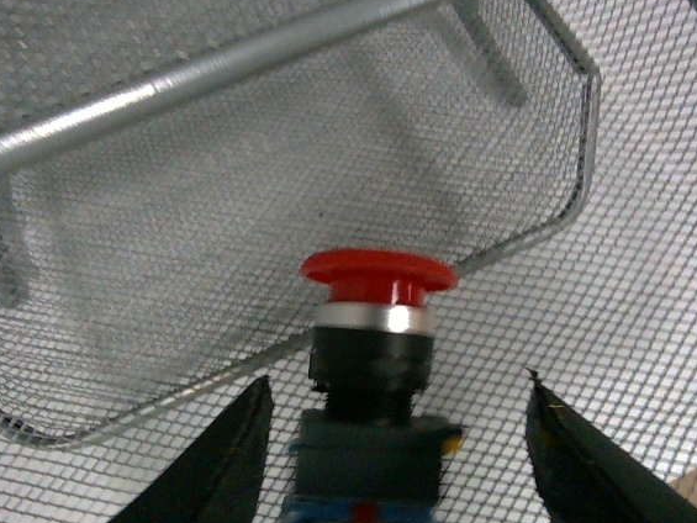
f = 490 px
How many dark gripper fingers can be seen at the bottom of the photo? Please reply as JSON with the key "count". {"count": 2}
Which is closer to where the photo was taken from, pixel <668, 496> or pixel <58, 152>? Pixel <668, 496>.
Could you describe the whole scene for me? A push button with a red, mushroom-shaped cap and a dark body sits between two black gripper fingers. Behind it is silvery metal mesh with a wire frame, and a thick metal rod crosses the upper left.
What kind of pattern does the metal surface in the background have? A fine wire mesh grid
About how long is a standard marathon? About 42.2 kilometres
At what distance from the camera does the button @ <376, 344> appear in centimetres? 11.2 cm.
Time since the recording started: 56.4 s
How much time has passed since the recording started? 56.4 s
